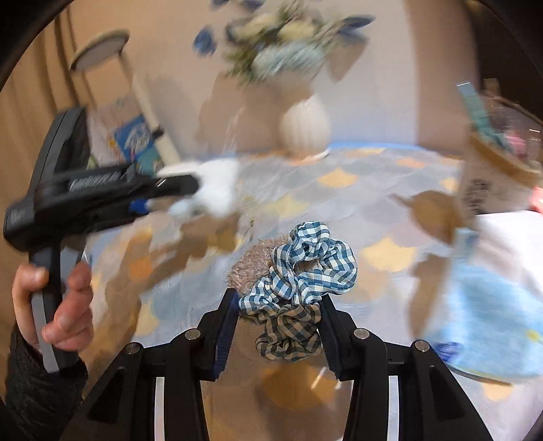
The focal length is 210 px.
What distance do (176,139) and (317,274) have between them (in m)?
0.581

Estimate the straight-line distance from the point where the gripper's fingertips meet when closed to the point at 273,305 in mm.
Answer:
20

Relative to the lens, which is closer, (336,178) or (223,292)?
(223,292)

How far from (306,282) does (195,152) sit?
0.545 metres

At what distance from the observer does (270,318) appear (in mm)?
111

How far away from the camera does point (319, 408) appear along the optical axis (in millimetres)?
110

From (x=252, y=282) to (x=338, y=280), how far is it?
0.049 meters

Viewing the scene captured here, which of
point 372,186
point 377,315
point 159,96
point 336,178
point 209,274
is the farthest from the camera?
point 159,96

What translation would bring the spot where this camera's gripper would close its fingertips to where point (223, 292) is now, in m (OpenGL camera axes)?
(-0.052, -0.017, -0.074)

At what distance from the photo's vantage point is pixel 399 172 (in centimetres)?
26.4

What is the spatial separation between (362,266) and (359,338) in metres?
0.124

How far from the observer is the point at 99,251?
34.8 cm

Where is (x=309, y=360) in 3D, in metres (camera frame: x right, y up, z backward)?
(0.027, -0.092, -0.139)

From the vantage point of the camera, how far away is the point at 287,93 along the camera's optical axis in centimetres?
27.9

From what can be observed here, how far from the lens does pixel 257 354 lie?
152 millimetres

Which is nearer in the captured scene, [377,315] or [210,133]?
[377,315]

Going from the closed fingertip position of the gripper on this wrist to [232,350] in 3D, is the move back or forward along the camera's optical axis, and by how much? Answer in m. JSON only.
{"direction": "forward", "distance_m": 0.029}

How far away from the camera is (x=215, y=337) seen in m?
0.075

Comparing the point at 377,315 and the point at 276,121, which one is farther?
the point at 276,121

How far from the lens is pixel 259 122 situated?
0.415 m

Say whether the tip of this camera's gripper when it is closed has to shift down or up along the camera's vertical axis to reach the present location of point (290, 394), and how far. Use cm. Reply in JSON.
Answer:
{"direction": "down", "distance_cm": 7.7}

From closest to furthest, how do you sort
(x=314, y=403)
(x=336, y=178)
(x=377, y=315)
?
1. (x=314, y=403)
2. (x=377, y=315)
3. (x=336, y=178)

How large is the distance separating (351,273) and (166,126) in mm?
605

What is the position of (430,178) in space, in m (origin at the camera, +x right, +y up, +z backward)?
(0.234, 0.092, -0.239)

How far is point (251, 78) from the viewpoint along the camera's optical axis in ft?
0.905

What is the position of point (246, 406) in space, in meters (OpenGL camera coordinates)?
(-0.020, -0.128, -0.122)

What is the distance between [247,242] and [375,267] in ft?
0.473
